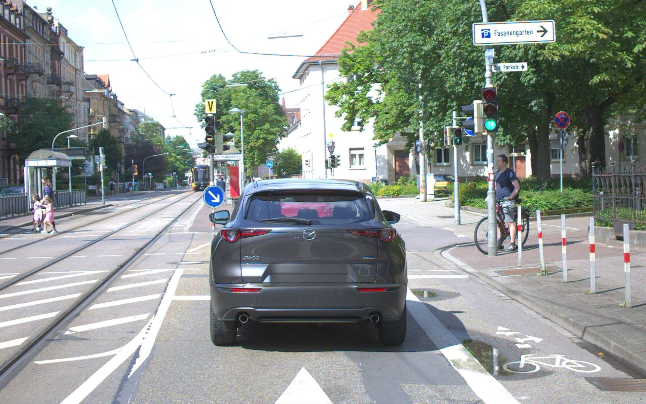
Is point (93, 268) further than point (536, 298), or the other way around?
point (93, 268)

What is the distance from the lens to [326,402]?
7983mm

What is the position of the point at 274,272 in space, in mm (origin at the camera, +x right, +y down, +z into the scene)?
(-386, 625, 9678)

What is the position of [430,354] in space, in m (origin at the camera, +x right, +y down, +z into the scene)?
(0.98, 1.38, 10.26)

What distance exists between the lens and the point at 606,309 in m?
12.3

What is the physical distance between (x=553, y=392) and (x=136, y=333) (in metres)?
4.52

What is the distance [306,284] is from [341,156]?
66481 millimetres

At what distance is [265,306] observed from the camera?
9644mm

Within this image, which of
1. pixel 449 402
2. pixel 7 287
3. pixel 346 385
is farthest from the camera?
pixel 7 287

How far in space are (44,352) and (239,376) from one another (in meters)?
1.84

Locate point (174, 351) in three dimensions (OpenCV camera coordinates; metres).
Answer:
(-1.29, 1.35, 10.20)

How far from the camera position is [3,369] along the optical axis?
9.12m

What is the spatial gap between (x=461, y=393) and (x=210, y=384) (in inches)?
73.8

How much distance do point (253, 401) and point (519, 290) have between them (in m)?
7.69

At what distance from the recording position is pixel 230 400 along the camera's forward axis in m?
8.07

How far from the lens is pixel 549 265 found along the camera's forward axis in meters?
18.4

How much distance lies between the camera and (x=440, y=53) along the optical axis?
4075 centimetres

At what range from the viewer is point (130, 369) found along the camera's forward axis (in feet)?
30.1

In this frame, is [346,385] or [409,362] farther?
[409,362]

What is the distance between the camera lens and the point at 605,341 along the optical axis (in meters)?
10.7

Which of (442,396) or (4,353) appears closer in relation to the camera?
(442,396)

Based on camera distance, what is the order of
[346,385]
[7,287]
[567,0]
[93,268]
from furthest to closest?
[567,0], [93,268], [7,287], [346,385]

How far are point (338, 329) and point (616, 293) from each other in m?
5.26
